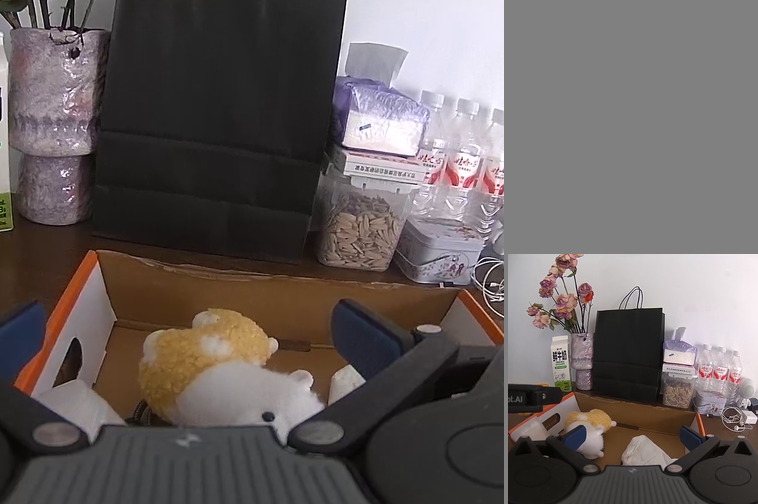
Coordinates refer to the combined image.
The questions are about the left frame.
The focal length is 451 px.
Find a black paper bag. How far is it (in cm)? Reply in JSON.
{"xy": [217, 115], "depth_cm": 48.7}
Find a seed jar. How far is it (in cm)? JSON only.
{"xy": [361, 229], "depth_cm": 50.0}
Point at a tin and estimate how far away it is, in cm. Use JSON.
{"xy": [440, 252], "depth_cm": 48.5}
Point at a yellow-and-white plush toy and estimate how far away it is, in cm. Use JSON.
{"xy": [223, 369], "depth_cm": 23.6}
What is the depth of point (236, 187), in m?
0.51
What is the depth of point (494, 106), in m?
0.55
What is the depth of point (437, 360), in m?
0.08
